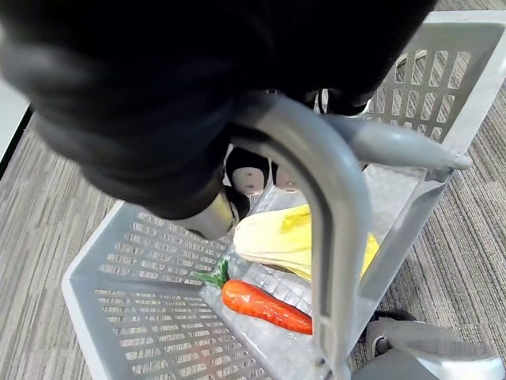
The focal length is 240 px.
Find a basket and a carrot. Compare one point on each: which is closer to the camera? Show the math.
Basket: pixel (148, 322), depth: about 26.7 cm
Carrot: pixel (243, 297), depth: about 33.7 cm
Compare the depths: 26.7 < 33.7
Closer: basket
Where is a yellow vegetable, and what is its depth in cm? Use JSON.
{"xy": [274, 237], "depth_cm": 32.2}
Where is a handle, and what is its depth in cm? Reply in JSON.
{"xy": [280, 130], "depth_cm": 6.2}
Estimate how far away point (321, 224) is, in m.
0.07
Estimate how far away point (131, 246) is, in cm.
29.3
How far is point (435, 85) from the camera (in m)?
0.23
